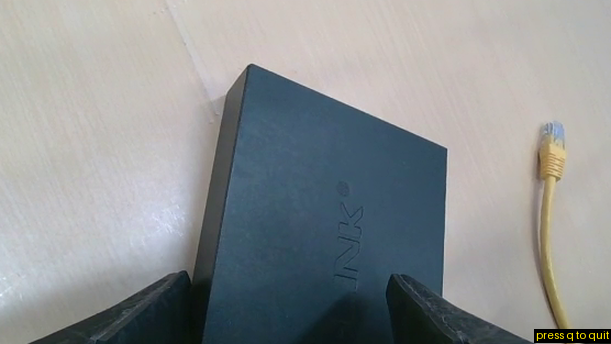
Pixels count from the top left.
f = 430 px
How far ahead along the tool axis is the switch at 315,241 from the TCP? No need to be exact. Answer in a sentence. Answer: The approach depth from the fingertips to the switch at 315,241 is about 0.01 m.
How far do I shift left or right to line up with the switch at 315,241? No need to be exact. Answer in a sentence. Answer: With respect to the gripper tips, the lateral displacement of the switch at 315,241 is 0.01 m to the right.
